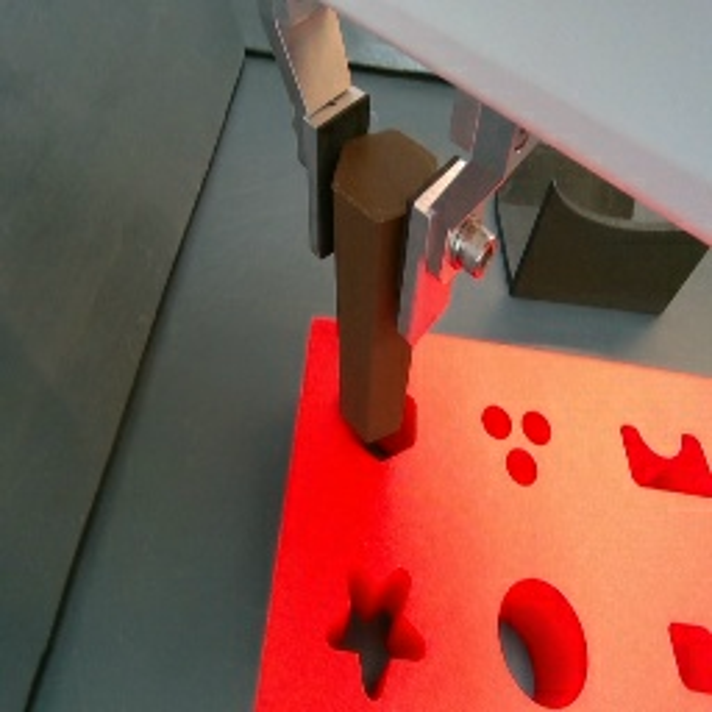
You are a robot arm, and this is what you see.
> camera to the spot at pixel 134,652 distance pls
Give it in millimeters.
Roughly 203 millimeters.
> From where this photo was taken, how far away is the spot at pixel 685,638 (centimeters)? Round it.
I'd estimate 18 centimeters.
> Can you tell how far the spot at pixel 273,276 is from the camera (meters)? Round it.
Roughly 0.32 meters.
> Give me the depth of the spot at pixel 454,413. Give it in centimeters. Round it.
About 22 centimeters from the camera.
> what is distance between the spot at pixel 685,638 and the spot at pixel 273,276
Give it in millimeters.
I get 274 millimeters.
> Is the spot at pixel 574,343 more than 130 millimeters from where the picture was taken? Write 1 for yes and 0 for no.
1
